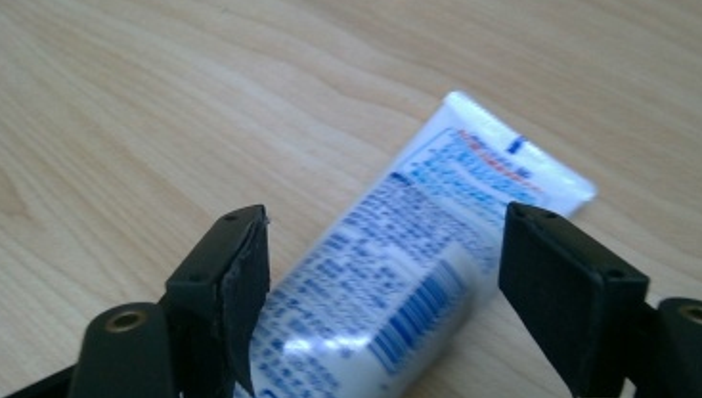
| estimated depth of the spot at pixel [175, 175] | 15.1 centimeters. |
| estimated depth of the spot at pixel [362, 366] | 11.2 centimeters. |
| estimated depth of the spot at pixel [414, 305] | 11.9 centimeters. |
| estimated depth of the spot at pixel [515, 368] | 12.7 centimeters. |
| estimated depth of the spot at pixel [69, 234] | 14.2 centimeters. |
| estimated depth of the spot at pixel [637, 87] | 17.1 centimeters. |
